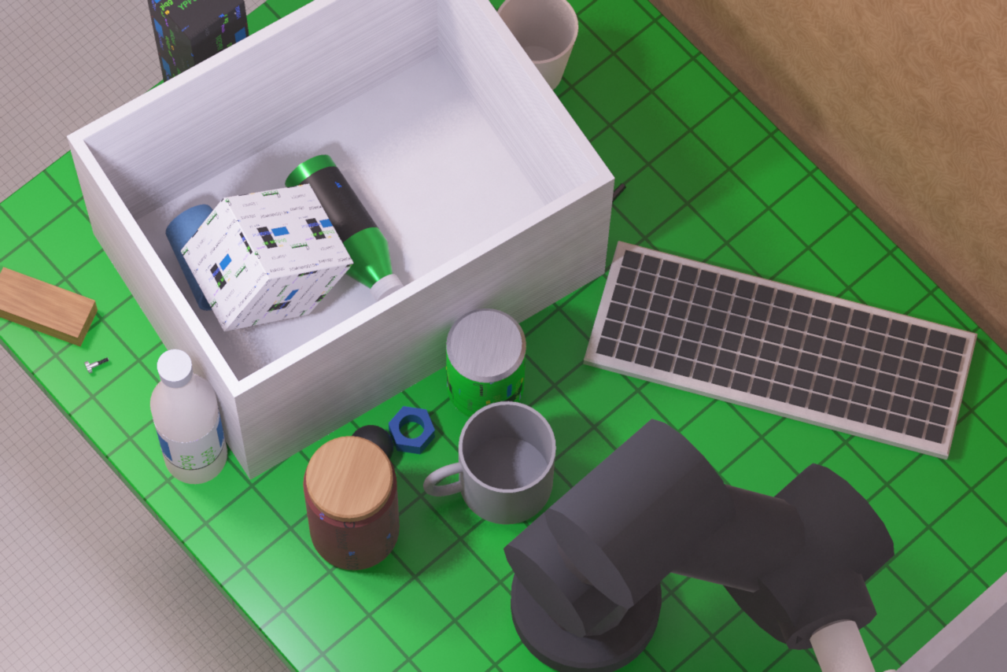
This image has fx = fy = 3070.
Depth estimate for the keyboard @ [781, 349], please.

2.95m.

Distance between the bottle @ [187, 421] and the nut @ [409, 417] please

0.25m.

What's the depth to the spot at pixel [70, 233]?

3.00m.

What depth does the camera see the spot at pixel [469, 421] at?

2.83m.

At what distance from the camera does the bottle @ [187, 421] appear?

2.76m.

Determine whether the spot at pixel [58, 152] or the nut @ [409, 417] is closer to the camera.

The nut @ [409, 417].

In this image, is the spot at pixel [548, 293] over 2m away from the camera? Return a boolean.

True

